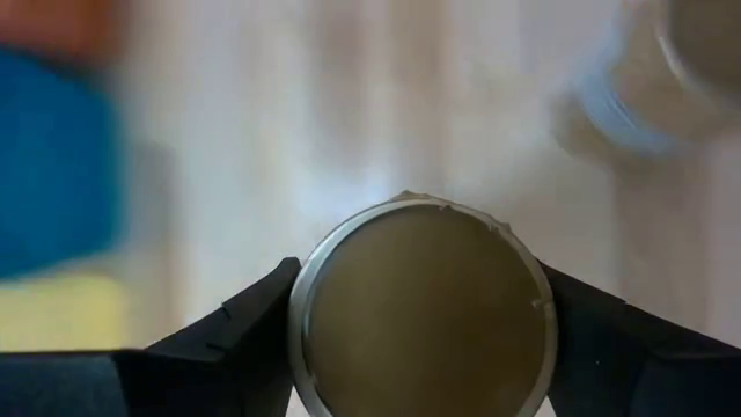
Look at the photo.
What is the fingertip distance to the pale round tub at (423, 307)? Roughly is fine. 0.03 m
